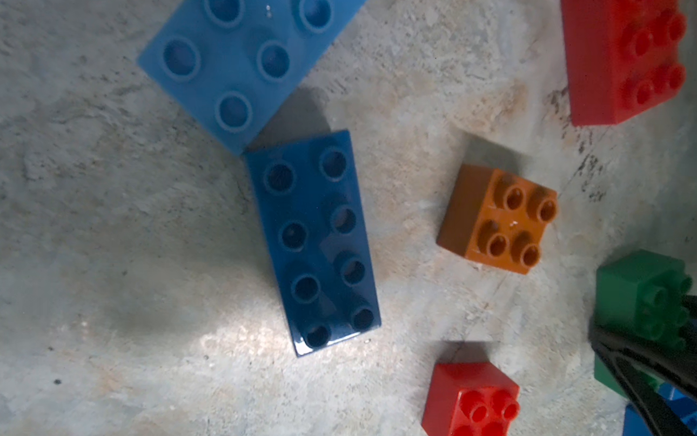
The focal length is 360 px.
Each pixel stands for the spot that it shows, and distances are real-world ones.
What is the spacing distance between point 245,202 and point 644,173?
0.628 feet

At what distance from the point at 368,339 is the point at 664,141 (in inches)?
6.73

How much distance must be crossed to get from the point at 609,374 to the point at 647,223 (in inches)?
3.02

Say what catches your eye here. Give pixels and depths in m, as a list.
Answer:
- red square brick (470, 405): 0.146 m

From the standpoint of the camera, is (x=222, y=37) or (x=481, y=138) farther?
(x=481, y=138)

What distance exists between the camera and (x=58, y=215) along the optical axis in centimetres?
10.5

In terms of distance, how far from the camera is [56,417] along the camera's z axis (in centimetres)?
11.3

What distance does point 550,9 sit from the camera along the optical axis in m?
0.15

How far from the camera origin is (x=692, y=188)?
200 millimetres

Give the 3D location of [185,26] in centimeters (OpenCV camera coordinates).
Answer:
(-4.0, -4.4, 9.2)

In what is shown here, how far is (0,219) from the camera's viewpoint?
0.10 metres

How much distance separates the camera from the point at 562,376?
7.70 inches

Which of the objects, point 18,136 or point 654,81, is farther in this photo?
point 654,81

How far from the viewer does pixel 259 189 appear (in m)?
0.10

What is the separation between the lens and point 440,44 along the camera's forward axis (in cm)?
13.7

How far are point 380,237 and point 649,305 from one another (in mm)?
134

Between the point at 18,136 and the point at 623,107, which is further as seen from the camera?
the point at 623,107

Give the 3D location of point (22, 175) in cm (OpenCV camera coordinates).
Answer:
(-9.2, -1.1, 10.1)
